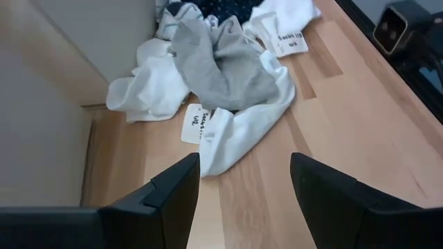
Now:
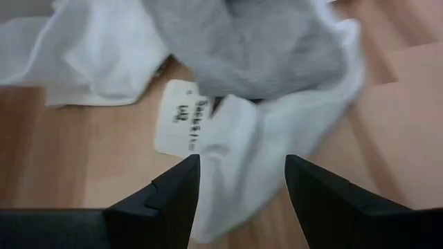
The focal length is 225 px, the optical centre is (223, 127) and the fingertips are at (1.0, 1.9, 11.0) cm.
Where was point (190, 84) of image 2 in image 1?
[200, 105]
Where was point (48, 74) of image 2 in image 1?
[131, 104]
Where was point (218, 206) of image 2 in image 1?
[211, 160]
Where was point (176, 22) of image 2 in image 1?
[192, 74]
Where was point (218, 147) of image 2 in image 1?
[211, 134]
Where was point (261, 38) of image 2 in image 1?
[235, 79]
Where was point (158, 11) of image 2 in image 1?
[183, 70]
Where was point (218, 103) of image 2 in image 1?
[213, 113]
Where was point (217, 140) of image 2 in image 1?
[211, 130]
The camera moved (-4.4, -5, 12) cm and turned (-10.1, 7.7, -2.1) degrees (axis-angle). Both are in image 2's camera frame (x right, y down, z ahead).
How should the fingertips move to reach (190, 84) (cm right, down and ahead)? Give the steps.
In image 1: (200, 105)
Lens distortion: small
Without the rotation = (200, 105) rotated by (10.1, -7.7, 2.1) degrees = (169, 61)
Parallax in y = 61 - 84 = -23 px
Pixels from centre = 61 - 127 = -66 px
Depth = (focal length * move down - pixels from centre * move ahead) / parallax = (225 * (-5) - (-66) * 12) / (-23) = (-1125 - (-792)) / (-23) = -333 / (-23) = 14.5 cm
Right of the camera = (x - centre x) * depth / focal length = (190 - 223) * 14.5 / 225 = -2.1 cm
Down from the camera = (y - centre y) * depth / focal length = (84 - 127) * 14.5 / 225 = -2.8 cm
Offset = (right, down, depth) - fingertips = (-2.1, -2.8, 14.5) - (1.0, 1.9, 11.0) = (-3.1, -4.7, 3.5) cm
Between the fingers? no
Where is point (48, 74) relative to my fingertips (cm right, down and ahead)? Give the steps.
In image 1: (131, 104)
Lens distortion: small
Without the rotation = (131, 104) rotated by (10.1, -7.7, 2.1) degrees = (91, 55)
Parallax in x = 91 - 48 = 43 px
Pixels from centre = 91 - 223 = -132 px
Depth = (focal length * move right - pixels from centre * move ahead) / parallax = (225 * (-4.4) - (-132) * 12) / 43 = (-990 - (-1584)) / 43 = 594 / 43 = 13.8 cm
Right of the camera ~ -10.9 cm
Down from the camera ~ -3.3 cm
Offset = (right, down, depth) - fingertips = (-10.9, -3.3, 13.8) - (1.0, 1.9, 11.0) = (-11.9, -5.2, 2.8) cm
Between the fingers? no
